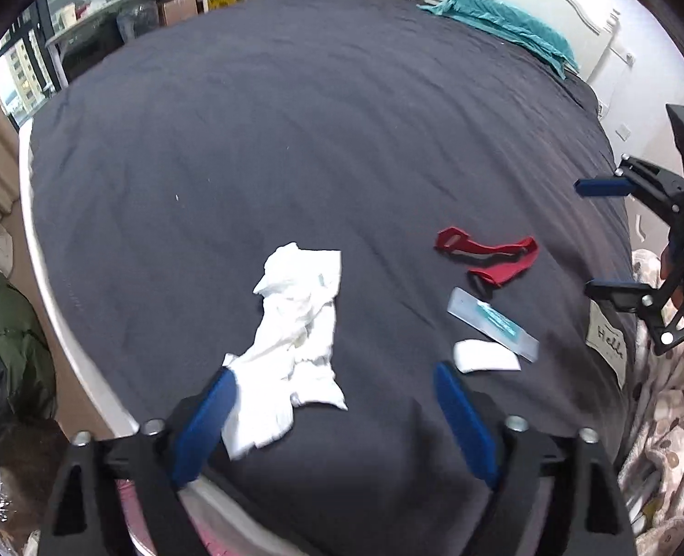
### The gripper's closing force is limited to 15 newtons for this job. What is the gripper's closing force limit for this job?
The closing force limit is 15 newtons.

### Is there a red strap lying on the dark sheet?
Yes, there is.

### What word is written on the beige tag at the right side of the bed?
It looks like "Hello".

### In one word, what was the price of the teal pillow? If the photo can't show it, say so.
Unknown

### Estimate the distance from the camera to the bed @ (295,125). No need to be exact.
24 centimetres

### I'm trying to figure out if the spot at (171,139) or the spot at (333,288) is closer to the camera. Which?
the spot at (333,288)

